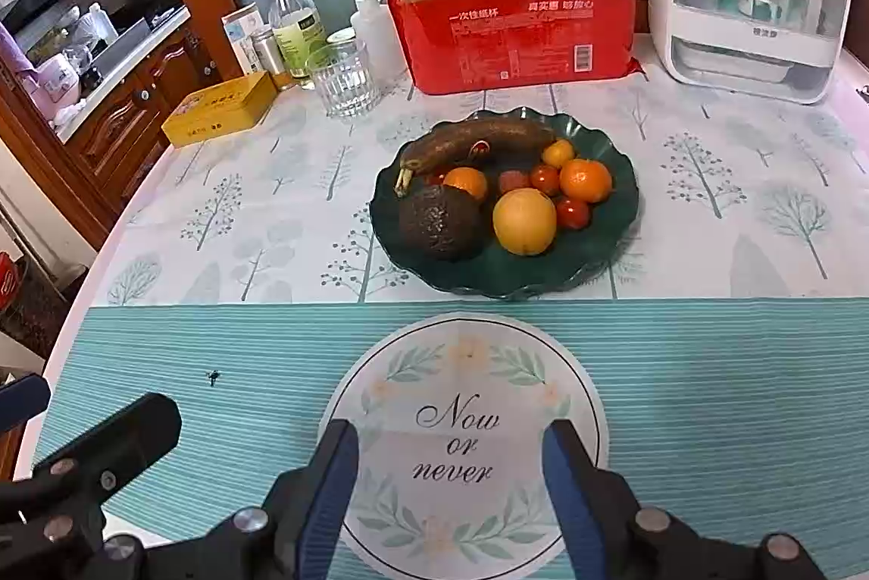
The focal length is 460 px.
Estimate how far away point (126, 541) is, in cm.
6.5
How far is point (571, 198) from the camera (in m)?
0.376
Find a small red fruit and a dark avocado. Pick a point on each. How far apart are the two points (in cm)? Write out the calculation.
Small red fruit: pixel (571, 213), depth: about 37.1 cm
Dark avocado: pixel (437, 221), depth: about 35.2 cm
Difference in the image plane: about 11.2 cm
Depth difference = 37.1 - 35.2 = 1.9 cm
Distance = sqrt(difference in the image plane^2 + depth difference^2) = sqrt(11.2^2 + 1.9^2) = 11.4 cm
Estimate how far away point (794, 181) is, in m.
0.377
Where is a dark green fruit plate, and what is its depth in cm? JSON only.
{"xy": [504, 275], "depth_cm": 36.6}
